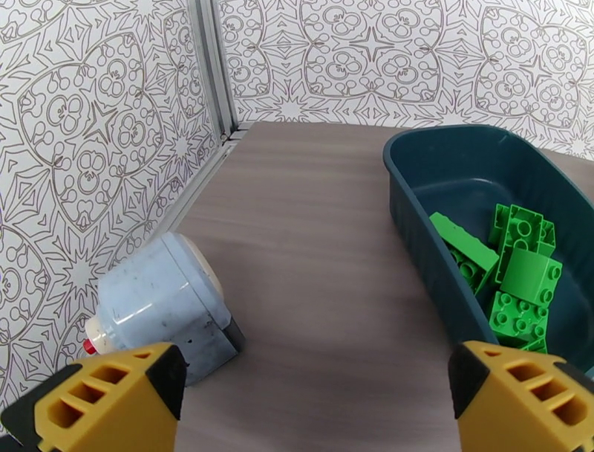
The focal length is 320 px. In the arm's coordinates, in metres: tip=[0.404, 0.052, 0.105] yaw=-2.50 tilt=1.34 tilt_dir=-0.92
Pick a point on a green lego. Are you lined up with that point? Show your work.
Green lego: at (533, 273)
Going straight down, the gripper lands at: (318, 425)
Error right in the image ≈ 0.146 m
Error up in the image ≈ 0.060 m
Image right, in the arm's axes = (cos(yaw), sin(yaw)) = (cos(-2.50), sin(-2.50)) = (-0.801, -0.598)
Image up, in the arm's axes = (-sin(yaw), cos(yaw)) = (0.598, -0.801)
Move = error right × image right + error up × image up = 0.146 × (-0.801, -0.598) + 0.060 × (0.598, -0.801) = (-0.081, -0.135) m
Goal = tip + move = (0.404, 0.052) + (-0.081, -0.135) = (0.323, -0.083) m
Length of the move = √((-0.081)² + (-0.135)²) = 0.157 m
Lined up (within 0.02 m)? 0.157 ≥ 0.02, so no
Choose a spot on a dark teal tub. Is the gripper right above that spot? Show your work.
Dark teal tub: at (457, 170)
Going straight down, the gripper lands at: (318, 425)
Error right in the image ≈ 0.151 m
Error up in the image ≈ 0.214 m
Image right, in the arm's axes = (cos(yaw), sin(yaw)) = (cos(-2.50), sin(-2.50)) = (-0.801, -0.598)
Image up, in the arm's axes = (-sin(yaw), cos(yaw)) = (0.598, -0.801)
Move = error right × image right + error up × image up = 0.151 × (-0.801, -0.598) + 0.214 × (0.598, -0.801) = (0.007, -0.262) m
Goal = tip + move = (0.404, 0.052) + (0.007, -0.262) = (0.411, -0.210) m
Length of the move = √(0.007² + (-0.262)²) = 0.262 m
Lined up (within 0.02 m)? 0.262 ≥ 0.02, so no
